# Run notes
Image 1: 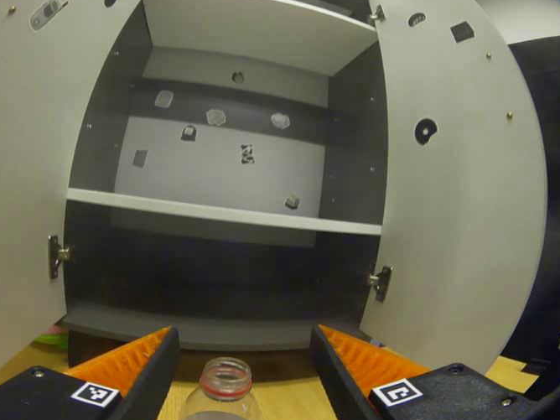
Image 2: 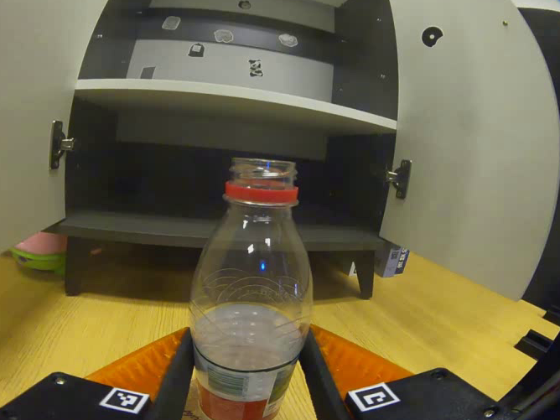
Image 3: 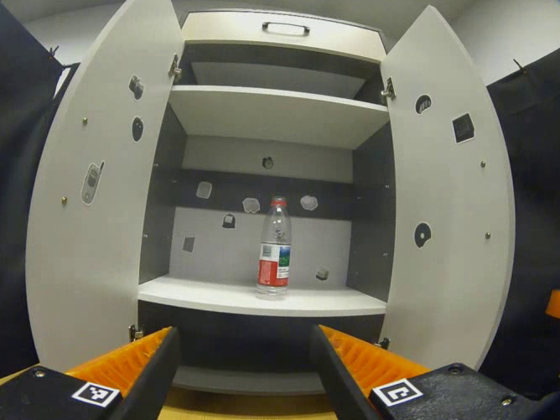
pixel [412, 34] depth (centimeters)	36
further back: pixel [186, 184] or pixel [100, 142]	pixel [186, 184]
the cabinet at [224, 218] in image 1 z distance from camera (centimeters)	33
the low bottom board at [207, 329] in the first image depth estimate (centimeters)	35
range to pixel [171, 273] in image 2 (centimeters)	42
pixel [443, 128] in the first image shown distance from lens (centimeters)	29
